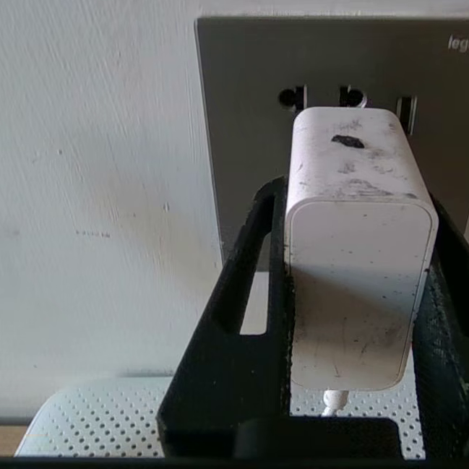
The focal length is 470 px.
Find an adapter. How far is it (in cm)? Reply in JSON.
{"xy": [358, 267], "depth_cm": 9.9}
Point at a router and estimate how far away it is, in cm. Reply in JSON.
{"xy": [95, 418], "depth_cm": 20.7}
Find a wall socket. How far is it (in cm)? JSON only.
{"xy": [246, 115], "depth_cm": 15.7}
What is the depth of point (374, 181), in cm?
9.8
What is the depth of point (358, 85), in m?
0.152
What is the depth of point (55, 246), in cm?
18.9
